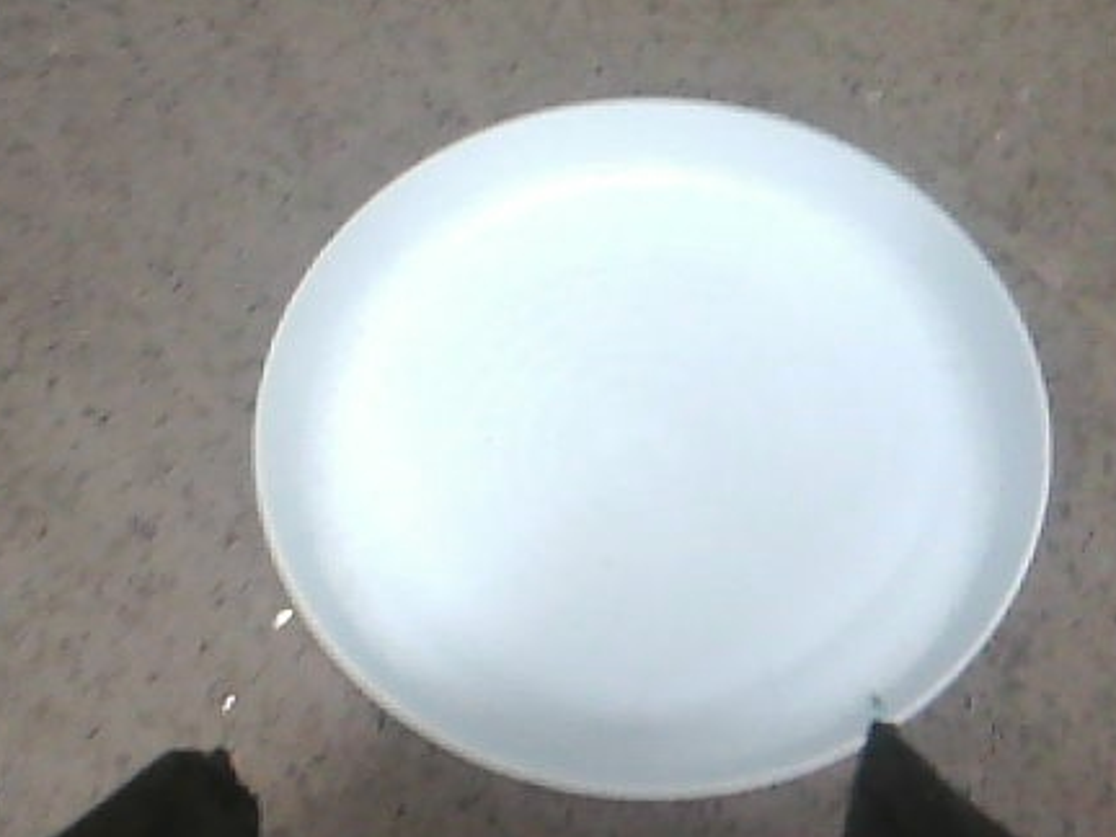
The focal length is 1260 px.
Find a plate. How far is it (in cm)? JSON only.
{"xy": [652, 448], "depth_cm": 30.8}
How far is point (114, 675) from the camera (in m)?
0.30
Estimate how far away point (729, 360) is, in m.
0.32
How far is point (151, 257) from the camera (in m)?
0.34
